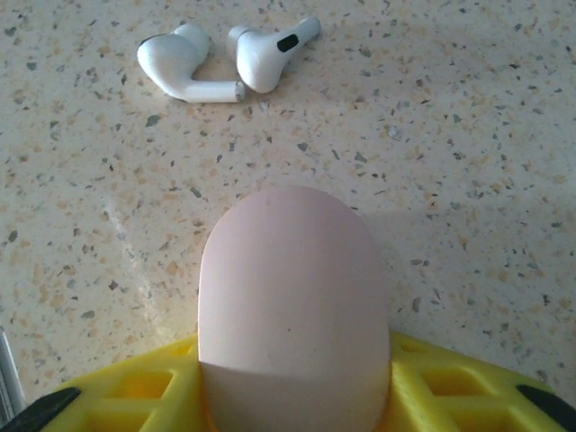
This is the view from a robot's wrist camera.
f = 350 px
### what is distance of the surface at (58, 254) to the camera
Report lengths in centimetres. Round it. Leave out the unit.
10

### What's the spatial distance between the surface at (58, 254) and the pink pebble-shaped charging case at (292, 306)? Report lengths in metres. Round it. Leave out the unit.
0.07

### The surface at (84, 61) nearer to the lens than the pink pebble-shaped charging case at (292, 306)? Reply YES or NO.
NO.

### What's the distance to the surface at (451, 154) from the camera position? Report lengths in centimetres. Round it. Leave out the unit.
11

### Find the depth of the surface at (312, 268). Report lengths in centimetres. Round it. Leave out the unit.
7

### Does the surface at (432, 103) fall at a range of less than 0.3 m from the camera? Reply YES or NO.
YES.

